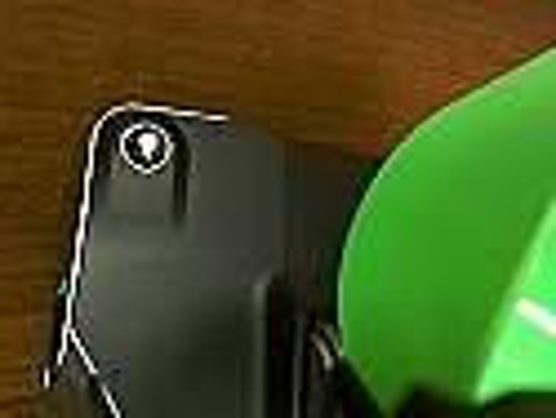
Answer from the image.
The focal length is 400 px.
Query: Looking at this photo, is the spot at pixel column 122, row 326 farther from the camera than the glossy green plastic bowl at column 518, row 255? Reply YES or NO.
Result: YES
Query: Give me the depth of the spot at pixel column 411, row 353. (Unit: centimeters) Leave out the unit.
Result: 10.4
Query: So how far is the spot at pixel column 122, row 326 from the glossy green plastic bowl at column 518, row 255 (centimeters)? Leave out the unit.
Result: 40.6
